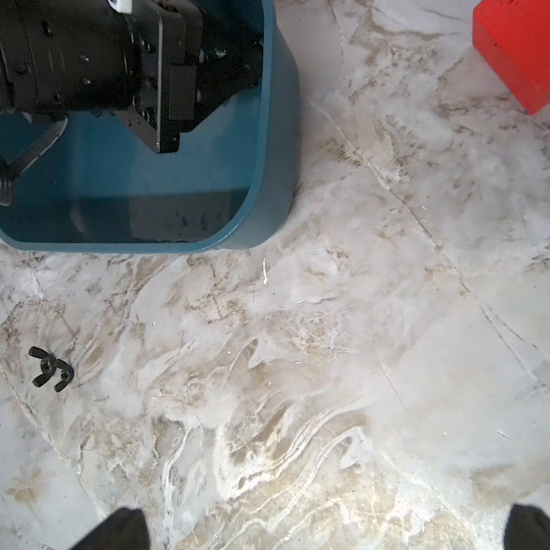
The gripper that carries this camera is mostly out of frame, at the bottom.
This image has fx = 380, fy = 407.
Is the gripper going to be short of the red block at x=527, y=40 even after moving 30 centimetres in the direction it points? no
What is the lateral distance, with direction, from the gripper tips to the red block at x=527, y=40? 99 millimetres to the right
